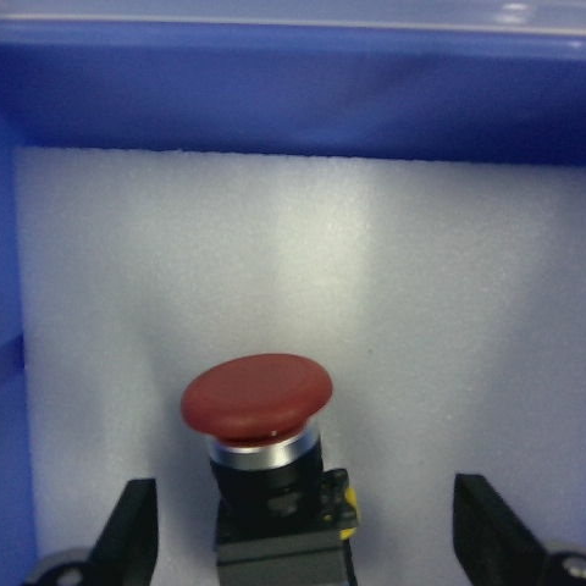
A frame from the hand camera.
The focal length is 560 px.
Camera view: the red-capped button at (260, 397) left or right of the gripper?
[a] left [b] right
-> [a] left
